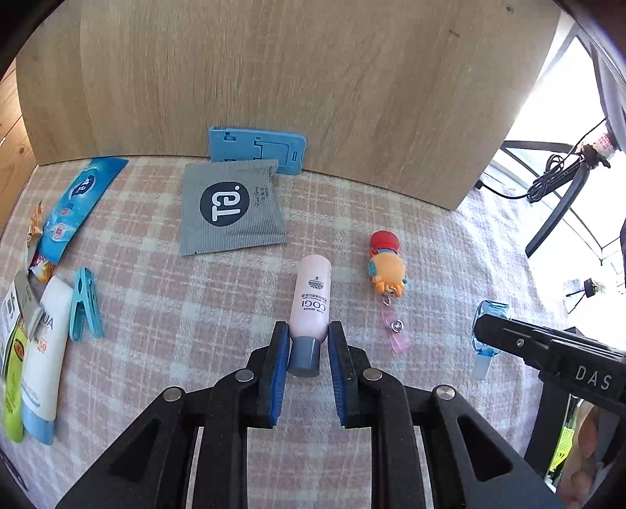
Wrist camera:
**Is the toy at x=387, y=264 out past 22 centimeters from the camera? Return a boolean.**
False

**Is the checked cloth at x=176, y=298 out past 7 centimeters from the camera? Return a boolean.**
True

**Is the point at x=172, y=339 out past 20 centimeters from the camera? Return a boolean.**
False

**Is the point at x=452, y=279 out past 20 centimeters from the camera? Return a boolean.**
False

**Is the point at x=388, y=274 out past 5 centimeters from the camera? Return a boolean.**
True

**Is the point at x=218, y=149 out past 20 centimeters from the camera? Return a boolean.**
False

